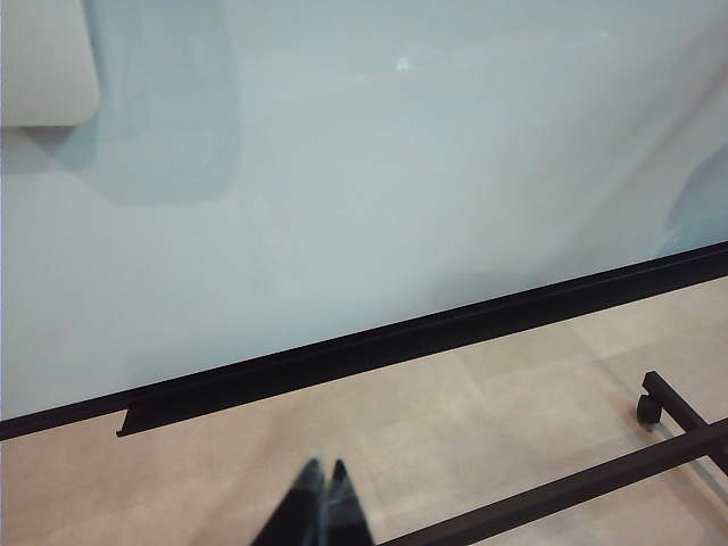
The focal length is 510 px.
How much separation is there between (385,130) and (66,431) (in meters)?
0.288

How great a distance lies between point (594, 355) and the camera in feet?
1.207

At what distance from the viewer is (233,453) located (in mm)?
318

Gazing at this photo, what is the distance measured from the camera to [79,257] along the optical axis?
0.292 metres

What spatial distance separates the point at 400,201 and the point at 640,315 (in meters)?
0.213

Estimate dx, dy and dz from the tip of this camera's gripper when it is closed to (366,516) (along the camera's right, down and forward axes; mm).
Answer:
(6, 92, 183)

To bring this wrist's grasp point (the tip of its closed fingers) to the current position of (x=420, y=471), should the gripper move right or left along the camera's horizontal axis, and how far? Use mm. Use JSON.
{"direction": "right", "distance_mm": 36}

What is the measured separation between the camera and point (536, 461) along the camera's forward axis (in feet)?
0.987

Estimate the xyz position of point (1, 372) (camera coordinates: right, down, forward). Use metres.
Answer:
(-0.229, 0.060, 0.318)

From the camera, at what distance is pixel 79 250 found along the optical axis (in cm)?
29.0

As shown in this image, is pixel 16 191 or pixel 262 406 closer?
pixel 16 191

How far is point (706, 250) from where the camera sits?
0.464m

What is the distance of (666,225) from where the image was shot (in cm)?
43.3

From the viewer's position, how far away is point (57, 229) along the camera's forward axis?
0.279m

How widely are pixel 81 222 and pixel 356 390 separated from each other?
7.68 inches

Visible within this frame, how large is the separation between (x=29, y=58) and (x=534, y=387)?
12.92 inches

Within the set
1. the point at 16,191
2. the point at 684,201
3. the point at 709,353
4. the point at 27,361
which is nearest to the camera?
the point at 16,191

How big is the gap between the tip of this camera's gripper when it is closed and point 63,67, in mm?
211

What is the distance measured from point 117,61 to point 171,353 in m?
0.188

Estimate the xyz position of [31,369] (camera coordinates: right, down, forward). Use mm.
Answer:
(-214, 59, 324)

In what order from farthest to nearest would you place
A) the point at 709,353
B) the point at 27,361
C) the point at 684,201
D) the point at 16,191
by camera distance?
the point at 684,201 → the point at 709,353 → the point at 27,361 → the point at 16,191

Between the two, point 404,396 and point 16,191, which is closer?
point 16,191

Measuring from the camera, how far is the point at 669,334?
15.07 inches

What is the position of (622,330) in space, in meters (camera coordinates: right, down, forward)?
(0.185, 0.042, 0.386)

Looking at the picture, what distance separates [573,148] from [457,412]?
19.6 centimetres

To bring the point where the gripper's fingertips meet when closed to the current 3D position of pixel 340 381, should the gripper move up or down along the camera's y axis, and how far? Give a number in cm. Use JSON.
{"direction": "down", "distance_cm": 3.7}

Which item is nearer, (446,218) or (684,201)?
(446,218)
